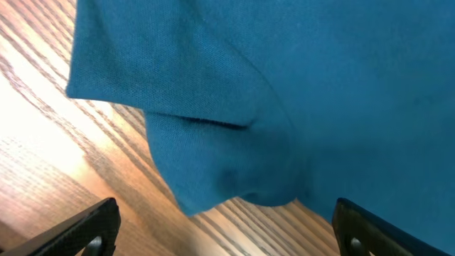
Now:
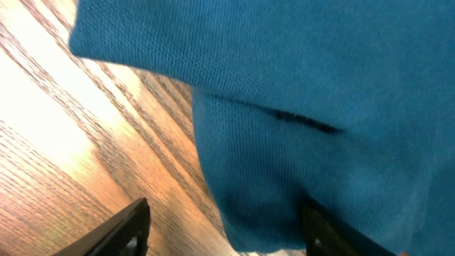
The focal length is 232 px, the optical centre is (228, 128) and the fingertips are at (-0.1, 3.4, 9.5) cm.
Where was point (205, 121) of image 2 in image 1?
[148, 128]
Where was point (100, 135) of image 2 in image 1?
[87, 145]
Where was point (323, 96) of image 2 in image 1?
[216, 106]
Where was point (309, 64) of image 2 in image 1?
[203, 89]
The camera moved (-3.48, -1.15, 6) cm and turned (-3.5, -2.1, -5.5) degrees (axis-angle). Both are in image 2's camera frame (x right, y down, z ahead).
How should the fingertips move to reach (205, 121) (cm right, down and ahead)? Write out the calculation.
In image 1: (148, 128)
Lens distortion: small
With the camera's turn undone = (148, 128) rotated by (3.5, 2.1, 5.5) degrees = (158, 107)
Shift in x = 158 - 205 = -47 px
Pixels from centre = 158 - 228 = -70 px
Depth = (focal length * move right - pixels from centre * move ahead) / shift = (232 * (-3.48) - (-70) * 6) / (-47) = (-807.36 - (-420)) / (-47) = -387.36 / (-47) = 8.2 cm
Right of the camera = (x - centre x) * depth / focal length = (205 - 228) * 8.2 / 232 = -0.8 cm
Down from the camera = (y - centre y) * depth / focal length = (121 - 128) * 8.2 / 232 = -0.2 cm
From the fingertips = (right, down, depth) - fingertips = (-0.8, -0.2, 8.2) - (-0.1, 3.4, 9.5) = (-0.7, -3.6, -1.3) cm
Between the fingers? no
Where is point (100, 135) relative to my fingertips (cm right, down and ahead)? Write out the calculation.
In image 1: (87, 145)
Lens distortion: small
With the camera's turn undone = (87, 145) rotated by (3.5, 2.1, 5.5) degrees = (98, 118)
Shift in y = 118 - 135 = -17 px
Pixels from centre = 118 - 128 = -10 px
Depth = (focal length * move down - pixels from centre * move ahead) / shift = (232 * (-1.15) - (-10) * 6) / (-17) = (-266.8 - (-60)) / (-17) = -206.8 / (-17) = 12.2 cm
Right of the camera = (x - centre x) * depth / focal length = (100 - 228) * 12.2 / 232 = -6.7 cm
Down from the camera = (y - centre y) * depth / focal length = (135 - 128) * 12.2 / 232 = 0.4 cm
From the fingertips = (right, down, depth) - fingertips = (-6.7, 0.4, 12.2) - (-0.1, 3.4, 9.5) = (-6.6, -3.0, 2.7) cm
Between the fingers? no
